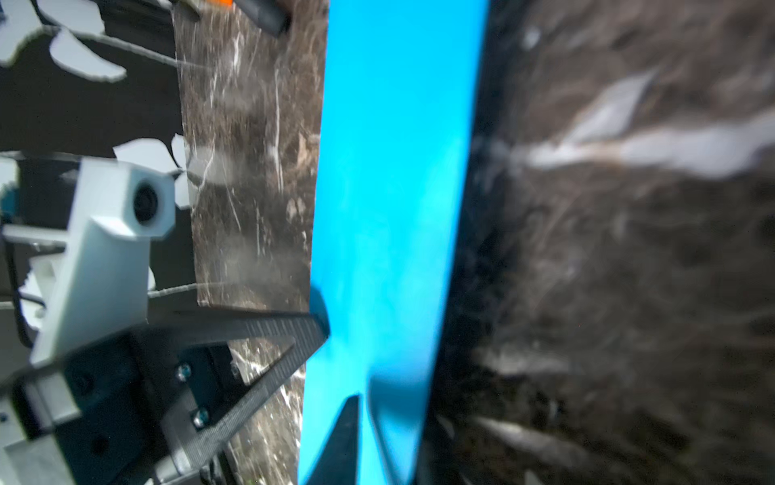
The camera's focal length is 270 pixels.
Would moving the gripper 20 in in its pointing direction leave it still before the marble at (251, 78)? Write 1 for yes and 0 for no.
0
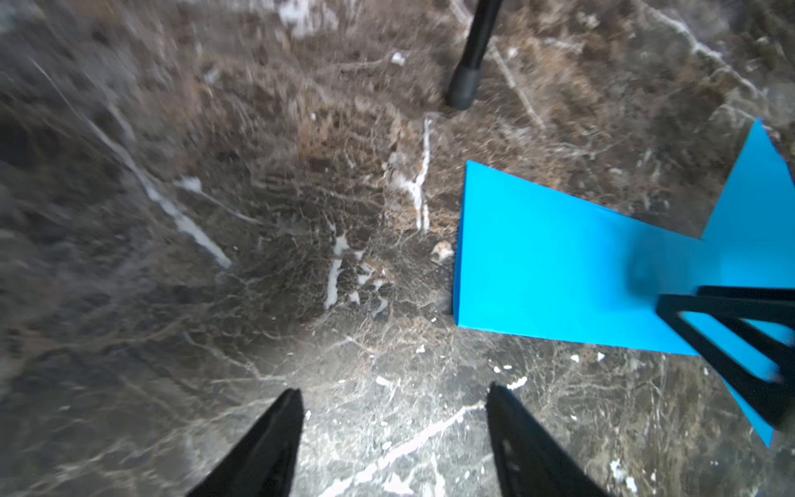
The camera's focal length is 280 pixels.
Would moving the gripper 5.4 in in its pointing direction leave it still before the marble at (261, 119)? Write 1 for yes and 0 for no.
0
